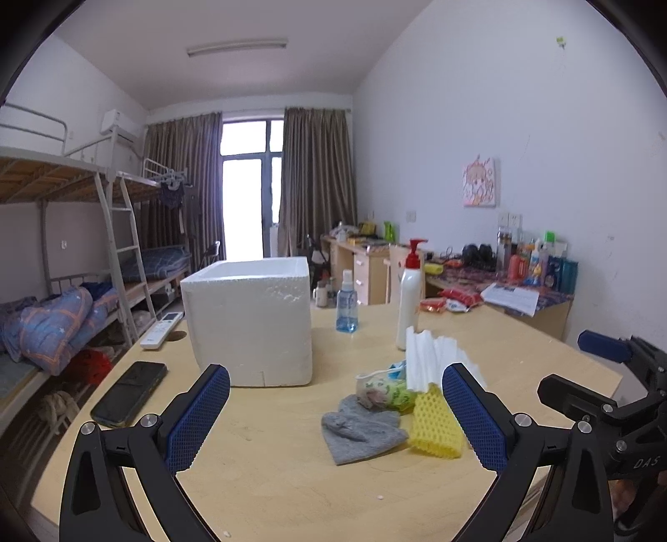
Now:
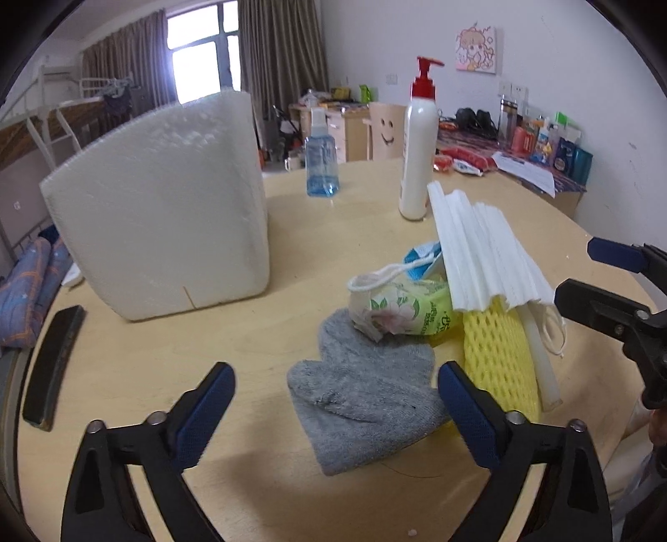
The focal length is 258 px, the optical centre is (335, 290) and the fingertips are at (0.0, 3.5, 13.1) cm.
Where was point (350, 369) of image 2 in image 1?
[354, 417]
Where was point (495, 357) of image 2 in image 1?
[430, 416]
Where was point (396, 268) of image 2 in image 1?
[380, 371]
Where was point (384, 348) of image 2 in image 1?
[373, 412]
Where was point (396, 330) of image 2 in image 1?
[378, 400]
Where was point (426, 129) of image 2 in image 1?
[413, 291]
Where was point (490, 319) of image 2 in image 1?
[430, 397]
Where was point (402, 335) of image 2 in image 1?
[382, 404]
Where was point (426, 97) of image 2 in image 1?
[414, 268]
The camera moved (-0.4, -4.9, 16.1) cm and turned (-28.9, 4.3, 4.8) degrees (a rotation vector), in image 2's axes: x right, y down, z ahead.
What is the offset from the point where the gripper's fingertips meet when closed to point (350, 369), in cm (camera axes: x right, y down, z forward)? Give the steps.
Match in image 1: (354, 417)
Lens distortion: too large to triangulate
Depth by eye ~ 13.9 cm
Right of the camera = (x - centre x) * depth / focal length = (350 - 335) * 13.9 / 258 = 0.8 cm
Down from the camera = (y - centre y) * depth / focal length = (369 - 290) * 13.9 / 258 = 4.3 cm
Offset = (right, down, depth) - fingertips = (0.8, 4.3, 13.9) - (0.0, 3.5, 13.1) = (0.8, 0.8, 0.8) cm
Between the fingers? maybe
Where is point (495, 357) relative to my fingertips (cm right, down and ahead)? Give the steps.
Match in image 1: (430, 416)
Lens distortion: too large to triangulate
Depth by eye ~ 12.4 cm
Right of the camera ~ 9.2 cm
Down from the camera ~ 3.8 cm
Offset = (right, down, depth) - fingertips = (9.2, 3.8, 12.4) - (0.0, 3.5, 13.1) = (9.2, 0.3, -0.7) cm
Between the fingers? no
